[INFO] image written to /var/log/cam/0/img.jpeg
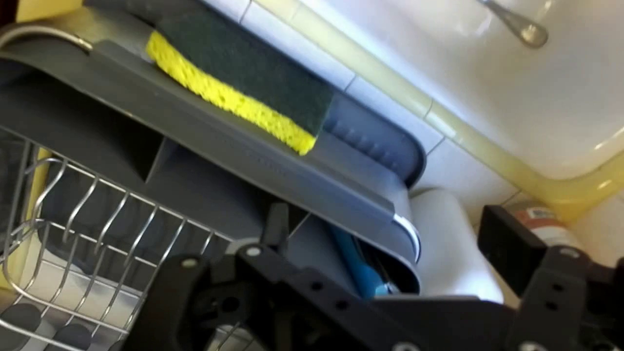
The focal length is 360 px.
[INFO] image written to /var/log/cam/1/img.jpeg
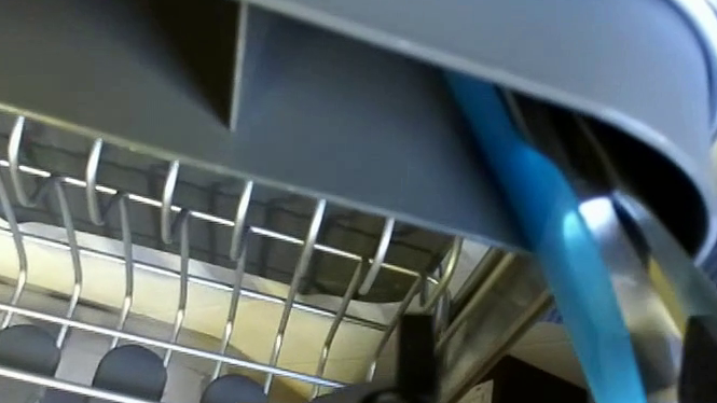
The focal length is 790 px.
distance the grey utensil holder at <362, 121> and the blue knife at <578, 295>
They're about 6.1cm apart.
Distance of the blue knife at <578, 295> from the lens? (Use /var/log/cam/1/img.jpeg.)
Approximately 16.0cm.
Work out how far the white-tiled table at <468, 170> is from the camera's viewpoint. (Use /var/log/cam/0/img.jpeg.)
36.6cm or so.
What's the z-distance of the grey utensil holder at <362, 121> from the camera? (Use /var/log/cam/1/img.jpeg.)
Approximately 18.0cm.
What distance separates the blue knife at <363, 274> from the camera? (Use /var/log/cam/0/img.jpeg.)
It's 25.7cm away.
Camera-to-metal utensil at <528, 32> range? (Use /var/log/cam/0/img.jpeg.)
The metal utensil at <528, 32> sits about 44.7cm away.
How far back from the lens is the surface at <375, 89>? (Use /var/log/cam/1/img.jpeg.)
Depth: 18.5cm.
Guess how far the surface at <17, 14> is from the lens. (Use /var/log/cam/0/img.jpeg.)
Maybe 31.1cm.
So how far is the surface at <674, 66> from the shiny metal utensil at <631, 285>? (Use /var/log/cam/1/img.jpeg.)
Roughly 4.4cm.
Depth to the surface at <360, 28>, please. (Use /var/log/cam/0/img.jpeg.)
Estimated at 32.5cm.
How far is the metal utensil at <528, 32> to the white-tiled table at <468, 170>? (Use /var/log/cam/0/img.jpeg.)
My estimate is 22.1cm.
